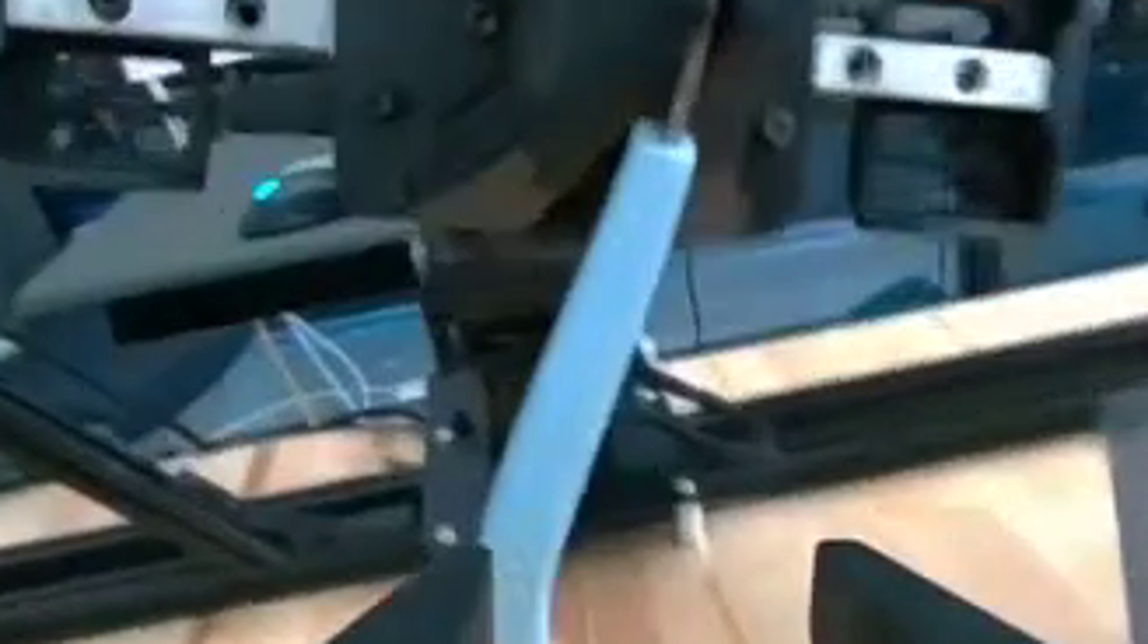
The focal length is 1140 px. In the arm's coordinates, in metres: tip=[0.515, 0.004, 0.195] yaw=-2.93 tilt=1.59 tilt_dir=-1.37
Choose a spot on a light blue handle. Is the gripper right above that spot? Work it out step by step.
Light blue handle: at (596, 330)
Spot straight below the gripper: below the picture
Offset right in the picture ≈ -0.003 m
Offset up in the picture ≈ 0.040 m
Picture right, in the arm's axes = (cos(yaw), sin(yaw)) = (cos(-2.93), sin(-2.93)) = (-0.978, -0.210)
Picture up, in the arm's axes = (-sin(yaw), cos(yaw)) = (0.210, -0.978)
Move = offset right × picture right + offset up × picture up = -0.003 × (-0.978, -0.210) + 0.040 × (0.210, -0.978) = (0.011, -0.038) m
Target = tip + move = (0.515, 0.004) + (0.011, -0.038) = (0.526, -0.034) m
Length of the move = √(0.011² + (-0.038)²) = 0.040 m
Lined up (within 0.02 m)? 0.040 ≥ 0.02, so no
